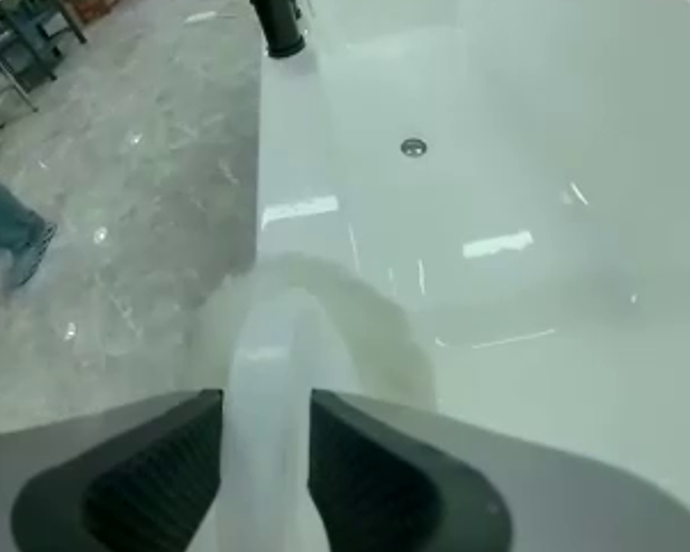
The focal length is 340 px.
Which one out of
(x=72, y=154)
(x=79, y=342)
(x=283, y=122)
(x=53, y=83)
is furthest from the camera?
(x=53, y=83)

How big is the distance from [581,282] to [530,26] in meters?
0.649

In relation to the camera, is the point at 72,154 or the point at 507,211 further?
the point at 72,154

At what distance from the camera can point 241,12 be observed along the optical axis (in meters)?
1.659

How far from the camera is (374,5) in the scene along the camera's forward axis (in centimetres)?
99.3

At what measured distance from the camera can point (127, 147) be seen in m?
1.188

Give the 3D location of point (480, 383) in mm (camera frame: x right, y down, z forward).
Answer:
(234, 185, 598)

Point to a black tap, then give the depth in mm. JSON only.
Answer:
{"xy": [276, 8], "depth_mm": 307}

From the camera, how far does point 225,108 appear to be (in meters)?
1.206

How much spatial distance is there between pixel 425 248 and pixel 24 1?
3.391 m

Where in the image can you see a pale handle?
[276,440]

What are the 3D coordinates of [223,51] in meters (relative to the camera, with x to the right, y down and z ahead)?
(-0.574, -1.136, 1.450)

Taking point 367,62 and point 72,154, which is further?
point 72,154

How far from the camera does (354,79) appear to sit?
3.300ft

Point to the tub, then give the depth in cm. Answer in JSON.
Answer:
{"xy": [551, 120], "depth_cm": 78.0}

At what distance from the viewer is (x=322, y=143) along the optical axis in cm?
28.6

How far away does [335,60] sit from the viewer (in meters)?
1.056

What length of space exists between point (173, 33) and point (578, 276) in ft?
7.913

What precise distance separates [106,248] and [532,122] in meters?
1.315

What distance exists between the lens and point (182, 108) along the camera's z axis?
1.256 m
